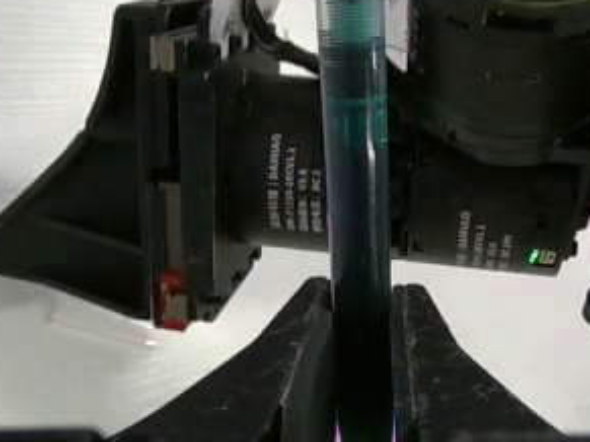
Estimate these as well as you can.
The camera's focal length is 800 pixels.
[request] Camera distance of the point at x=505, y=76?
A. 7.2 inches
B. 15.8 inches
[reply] A
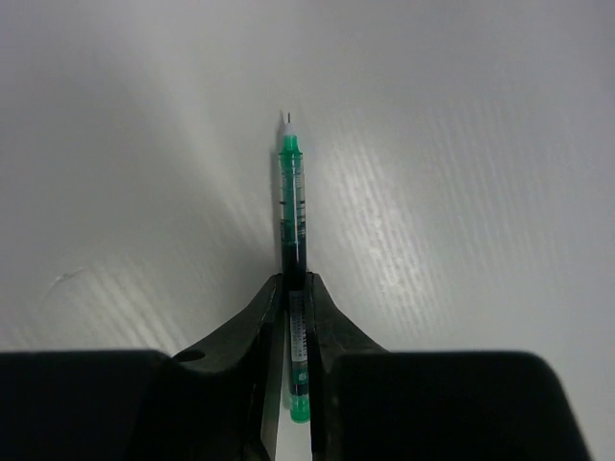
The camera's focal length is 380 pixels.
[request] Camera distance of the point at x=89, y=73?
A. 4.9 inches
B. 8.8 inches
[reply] A
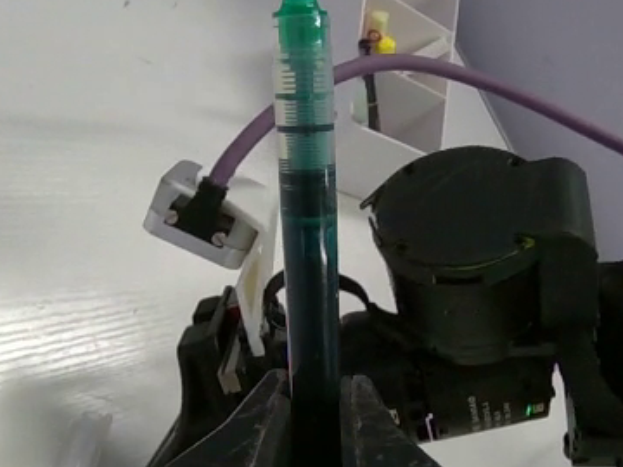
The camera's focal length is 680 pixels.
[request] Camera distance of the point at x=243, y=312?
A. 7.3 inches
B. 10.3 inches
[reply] B
